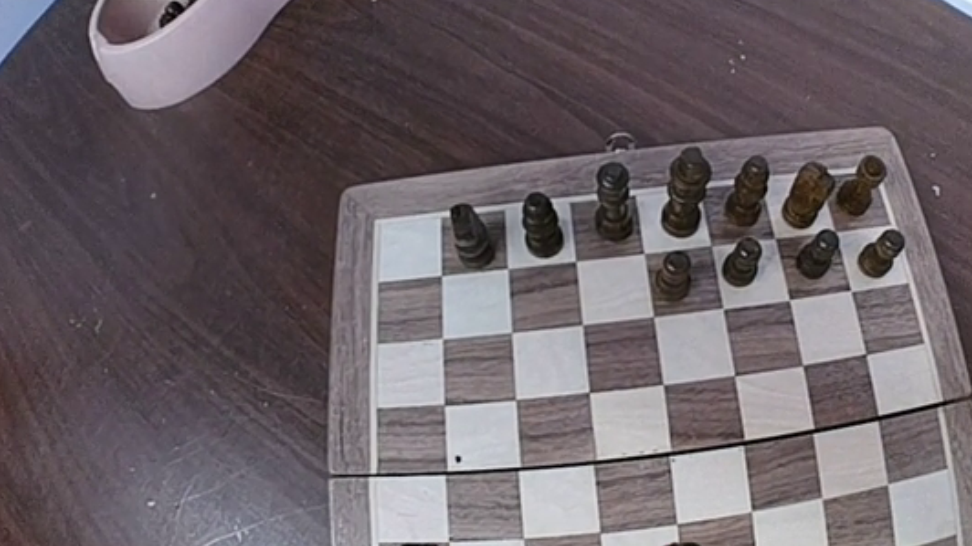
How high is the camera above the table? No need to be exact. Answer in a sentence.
The camera is at 0.28 m.
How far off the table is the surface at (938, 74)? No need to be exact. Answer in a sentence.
It's 0.00 m up.
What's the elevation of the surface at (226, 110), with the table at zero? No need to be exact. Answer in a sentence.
Its height is 0.00 m.
